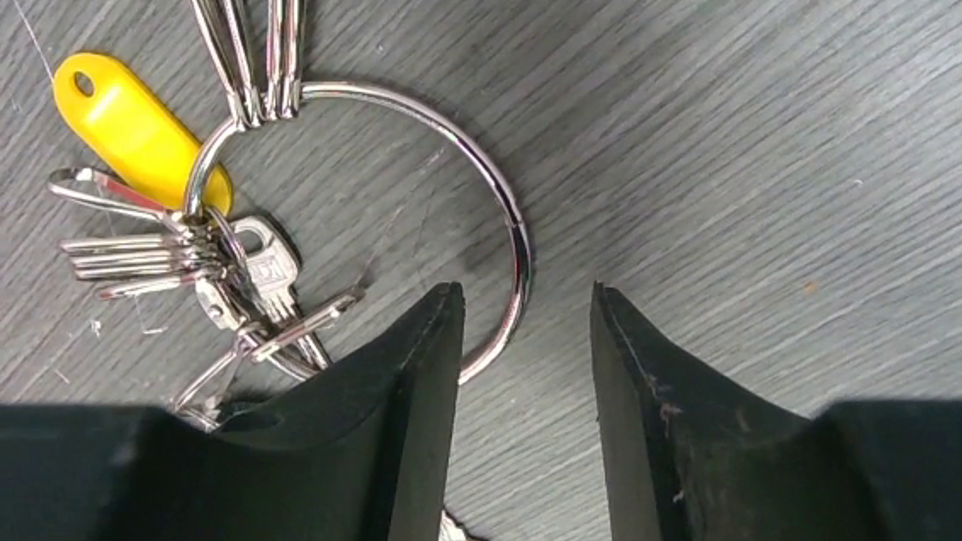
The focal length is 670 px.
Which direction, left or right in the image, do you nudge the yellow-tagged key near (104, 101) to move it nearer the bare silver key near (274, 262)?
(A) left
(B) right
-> B
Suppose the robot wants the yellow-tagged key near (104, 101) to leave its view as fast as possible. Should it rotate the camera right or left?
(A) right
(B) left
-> A
